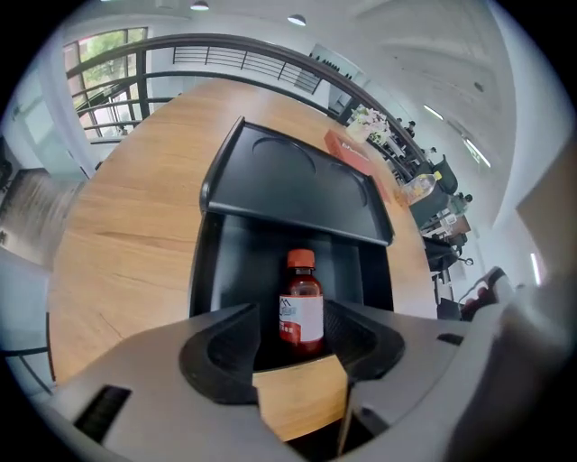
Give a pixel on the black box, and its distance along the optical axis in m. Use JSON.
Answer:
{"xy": [225, 261], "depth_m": 0.140}

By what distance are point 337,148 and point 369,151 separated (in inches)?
17.36

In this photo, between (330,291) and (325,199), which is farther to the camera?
(330,291)

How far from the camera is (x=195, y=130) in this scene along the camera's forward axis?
0.657ft

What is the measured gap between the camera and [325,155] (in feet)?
0.619

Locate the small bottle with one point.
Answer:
(301, 302)

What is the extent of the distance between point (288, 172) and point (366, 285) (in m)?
0.208

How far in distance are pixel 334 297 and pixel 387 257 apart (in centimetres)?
10.0

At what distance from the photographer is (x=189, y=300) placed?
0.076 m

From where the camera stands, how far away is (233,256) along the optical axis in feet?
0.477

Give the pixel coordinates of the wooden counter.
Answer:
[126,226]

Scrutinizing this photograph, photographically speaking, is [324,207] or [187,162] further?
[187,162]

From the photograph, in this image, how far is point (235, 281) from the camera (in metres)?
0.138

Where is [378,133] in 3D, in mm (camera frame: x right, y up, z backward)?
(397, 449, -469)

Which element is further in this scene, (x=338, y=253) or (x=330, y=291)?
(x=338, y=253)

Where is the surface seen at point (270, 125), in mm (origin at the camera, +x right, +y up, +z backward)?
(-51, 287, -306)

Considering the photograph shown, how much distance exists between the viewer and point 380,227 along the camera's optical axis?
7.20 inches

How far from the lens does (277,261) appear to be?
167 millimetres

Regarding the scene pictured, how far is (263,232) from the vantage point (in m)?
0.171

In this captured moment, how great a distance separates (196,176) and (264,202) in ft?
0.460
